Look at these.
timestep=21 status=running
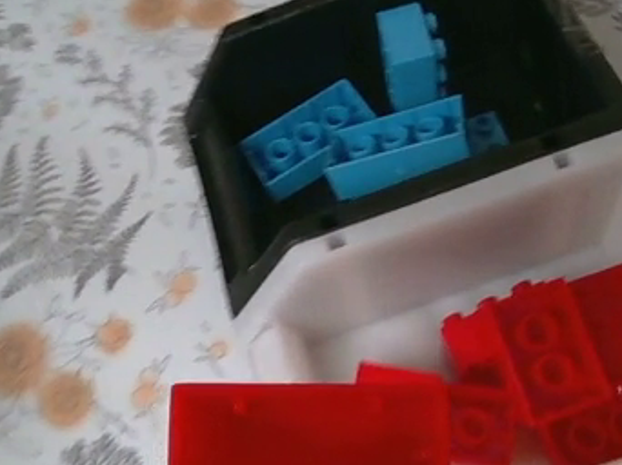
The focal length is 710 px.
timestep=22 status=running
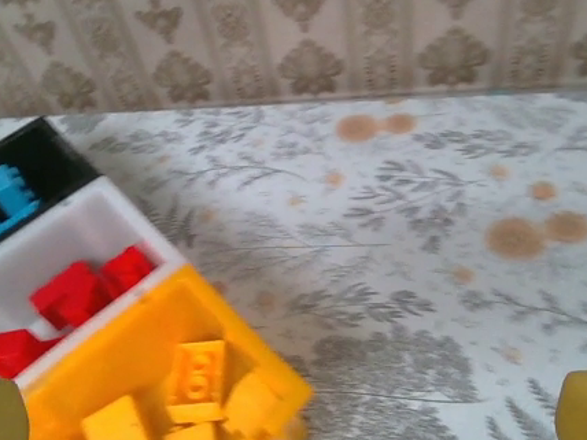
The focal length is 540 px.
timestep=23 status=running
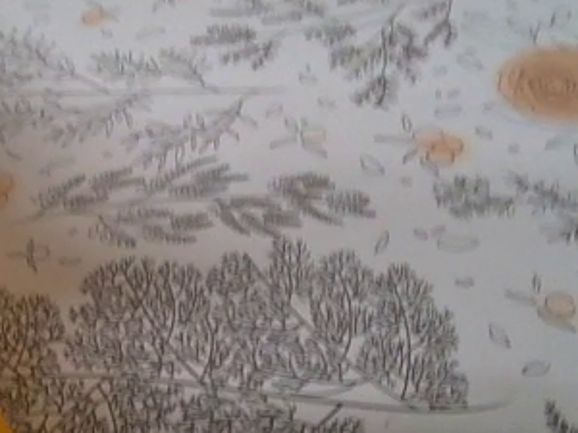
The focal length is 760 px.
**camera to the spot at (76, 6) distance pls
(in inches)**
12.4 inches

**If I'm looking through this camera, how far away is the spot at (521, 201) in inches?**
9.3 inches

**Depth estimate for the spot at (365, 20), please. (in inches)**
11.8 inches

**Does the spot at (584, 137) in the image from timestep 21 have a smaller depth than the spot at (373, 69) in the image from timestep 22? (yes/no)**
Yes

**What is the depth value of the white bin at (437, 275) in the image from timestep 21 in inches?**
12.0 inches

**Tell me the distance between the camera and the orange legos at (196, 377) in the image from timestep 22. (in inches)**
13.8 inches

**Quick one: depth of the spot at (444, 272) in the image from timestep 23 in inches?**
8.6 inches

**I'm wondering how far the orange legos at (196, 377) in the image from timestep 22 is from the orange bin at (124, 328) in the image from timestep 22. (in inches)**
2.4 inches

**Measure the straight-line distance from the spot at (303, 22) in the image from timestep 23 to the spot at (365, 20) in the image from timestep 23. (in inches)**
0.9 inches

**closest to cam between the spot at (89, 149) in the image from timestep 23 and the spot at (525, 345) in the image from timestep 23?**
The spot at (525, 345) in the image from timestep 23

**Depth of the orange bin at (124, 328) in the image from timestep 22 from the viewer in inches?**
12.8 inches

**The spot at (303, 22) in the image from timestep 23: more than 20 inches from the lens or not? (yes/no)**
No

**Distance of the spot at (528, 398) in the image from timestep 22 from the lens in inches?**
13.3 inches

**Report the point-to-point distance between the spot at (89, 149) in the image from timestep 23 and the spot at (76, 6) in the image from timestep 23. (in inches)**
3.6 inches

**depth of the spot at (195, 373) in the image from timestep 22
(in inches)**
14.0 inches

